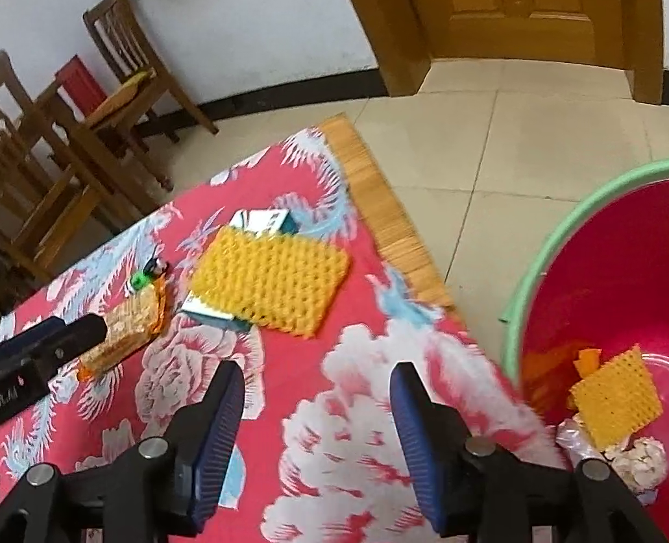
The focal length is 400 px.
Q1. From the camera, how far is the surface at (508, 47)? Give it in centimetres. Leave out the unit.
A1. 120.2

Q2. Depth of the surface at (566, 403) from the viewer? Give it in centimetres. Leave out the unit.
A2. 34.1

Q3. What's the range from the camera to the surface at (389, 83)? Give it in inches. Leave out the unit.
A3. 52.6

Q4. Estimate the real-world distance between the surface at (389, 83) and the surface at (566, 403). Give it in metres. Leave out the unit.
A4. 1.287

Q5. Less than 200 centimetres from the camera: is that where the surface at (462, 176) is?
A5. Yep.

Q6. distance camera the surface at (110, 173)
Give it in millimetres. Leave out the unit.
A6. 1253

